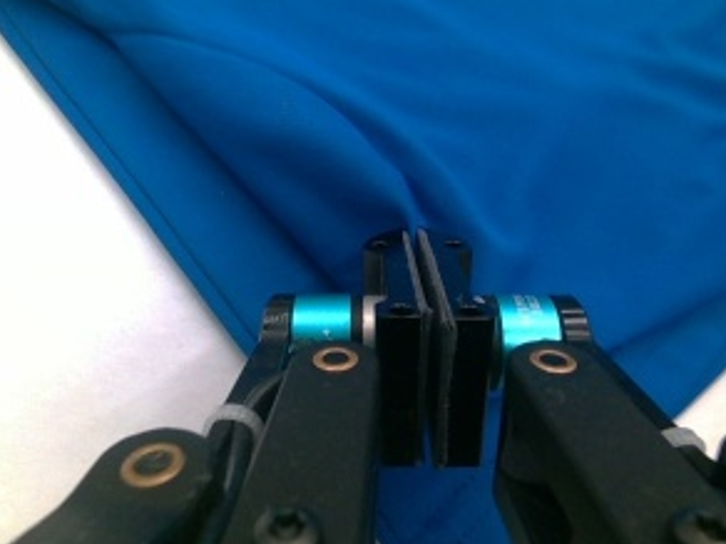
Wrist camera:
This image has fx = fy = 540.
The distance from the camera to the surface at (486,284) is 11 centimetres.
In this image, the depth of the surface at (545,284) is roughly 12 centimetres.
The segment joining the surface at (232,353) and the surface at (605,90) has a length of 12 centimetres.
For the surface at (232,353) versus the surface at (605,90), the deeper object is the surface at (605,90).
